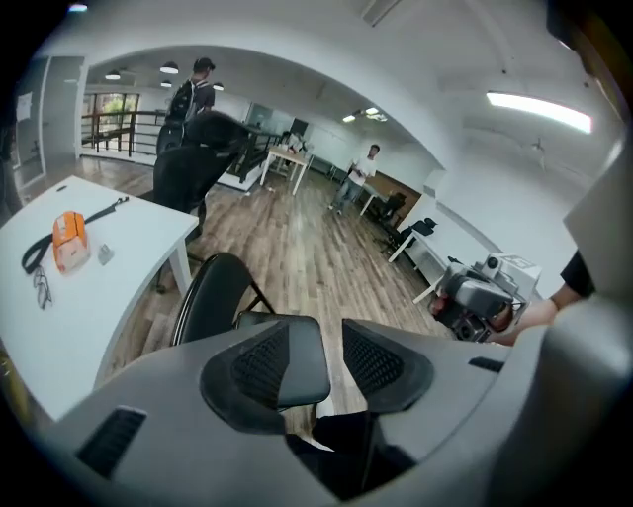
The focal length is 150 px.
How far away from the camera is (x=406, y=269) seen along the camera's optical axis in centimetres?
268.7

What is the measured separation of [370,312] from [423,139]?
3045mm

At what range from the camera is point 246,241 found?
1.50 meters

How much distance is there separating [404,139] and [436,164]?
2084 millimetres

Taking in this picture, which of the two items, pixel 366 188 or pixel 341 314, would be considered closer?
pixel 341 314

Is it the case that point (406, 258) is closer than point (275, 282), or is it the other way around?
point (275, 282)

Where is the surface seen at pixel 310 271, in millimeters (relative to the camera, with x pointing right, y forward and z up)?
(-68, 1571, -231)

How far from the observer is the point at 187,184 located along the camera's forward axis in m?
0.52

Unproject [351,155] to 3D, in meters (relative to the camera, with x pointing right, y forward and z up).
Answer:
(1.494, 5.655, 4.005)

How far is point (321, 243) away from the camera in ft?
6.97

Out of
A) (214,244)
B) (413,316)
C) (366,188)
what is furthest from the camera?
(366,188)

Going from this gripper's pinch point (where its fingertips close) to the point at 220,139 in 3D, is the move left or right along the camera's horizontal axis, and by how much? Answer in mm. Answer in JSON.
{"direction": "left", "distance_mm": 361}

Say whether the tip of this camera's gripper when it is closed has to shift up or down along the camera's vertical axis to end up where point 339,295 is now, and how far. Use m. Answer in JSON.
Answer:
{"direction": "down", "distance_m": 0.414}

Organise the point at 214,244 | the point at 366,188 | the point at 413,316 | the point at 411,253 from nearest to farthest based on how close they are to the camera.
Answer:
the point at 214,244 → the point at 413,316 → the point at 411,253 → the point at 366,188

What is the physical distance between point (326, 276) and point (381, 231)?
9.683 ft

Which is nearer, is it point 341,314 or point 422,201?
point 341,314

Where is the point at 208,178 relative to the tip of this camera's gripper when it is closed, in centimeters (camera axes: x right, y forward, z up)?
(-56.9, 52.2, 42.4)

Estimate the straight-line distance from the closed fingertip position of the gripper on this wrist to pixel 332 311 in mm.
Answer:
1295

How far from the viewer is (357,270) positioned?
1965mm

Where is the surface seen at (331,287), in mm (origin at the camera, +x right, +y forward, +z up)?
(160, 1525, -392)

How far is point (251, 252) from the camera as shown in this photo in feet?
4.66

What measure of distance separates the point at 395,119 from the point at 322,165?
4.57m

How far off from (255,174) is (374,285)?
3.14 metres

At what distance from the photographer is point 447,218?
8.175ft

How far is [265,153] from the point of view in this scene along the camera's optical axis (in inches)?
133.92

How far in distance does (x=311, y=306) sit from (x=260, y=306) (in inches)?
16.80

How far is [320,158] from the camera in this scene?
5726 millimetres
